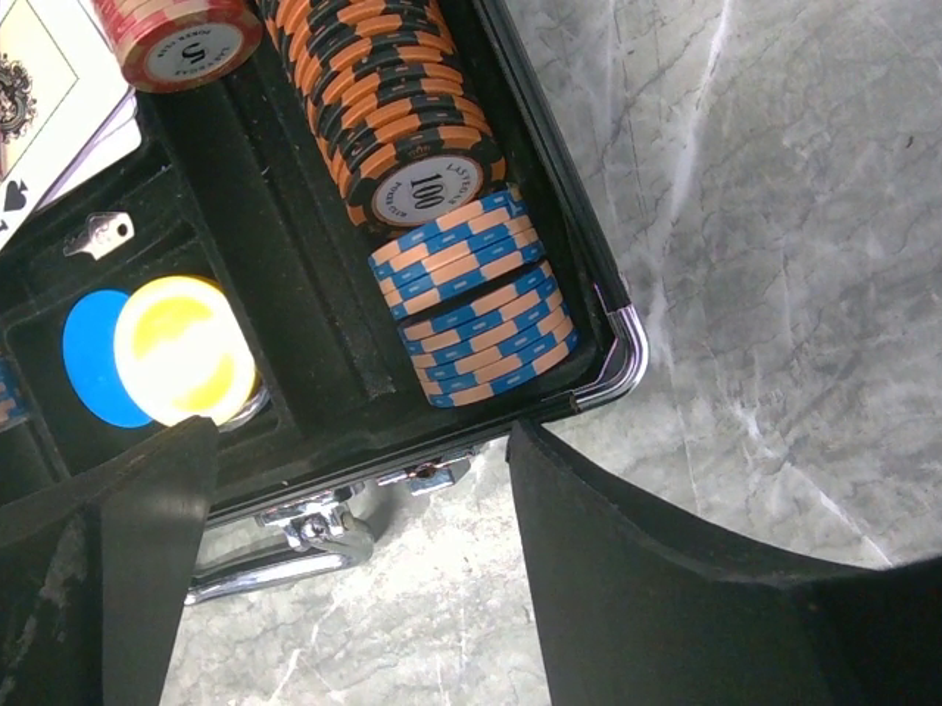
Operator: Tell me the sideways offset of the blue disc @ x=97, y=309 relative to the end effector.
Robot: 9.4 cm left
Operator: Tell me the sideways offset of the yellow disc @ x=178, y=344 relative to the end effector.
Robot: 5.9 cm left
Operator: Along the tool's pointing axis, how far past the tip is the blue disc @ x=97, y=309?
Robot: 7.1 cm
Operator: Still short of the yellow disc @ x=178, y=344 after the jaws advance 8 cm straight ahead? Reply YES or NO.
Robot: NO
